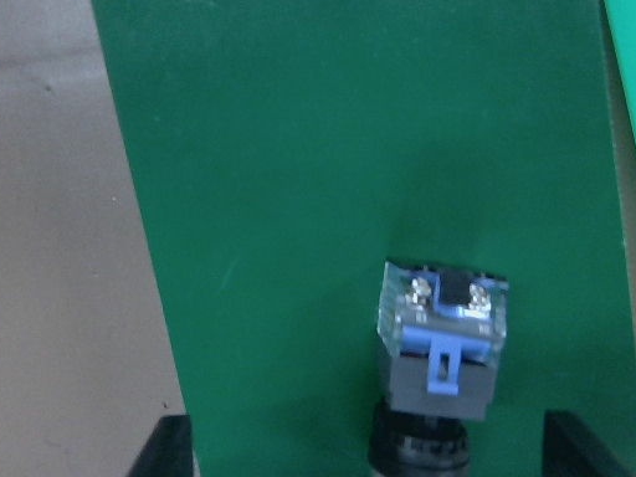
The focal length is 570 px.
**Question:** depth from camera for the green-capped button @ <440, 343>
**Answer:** It's 15.9 centimeters away.

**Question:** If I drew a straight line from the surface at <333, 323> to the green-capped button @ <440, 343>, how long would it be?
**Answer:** Approximately 3.7 centimeters.

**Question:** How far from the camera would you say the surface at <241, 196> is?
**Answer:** I'd say 17.5 centimeters.

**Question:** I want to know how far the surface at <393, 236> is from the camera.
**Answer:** Close to 17.8 centimeters.

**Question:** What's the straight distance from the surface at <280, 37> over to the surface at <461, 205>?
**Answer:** It comes to 7.5 centimeters.

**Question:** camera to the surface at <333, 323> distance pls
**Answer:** About 18.2 centimeters from the camera.

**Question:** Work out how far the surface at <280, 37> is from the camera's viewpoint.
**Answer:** Close to 16.7 centimeters.

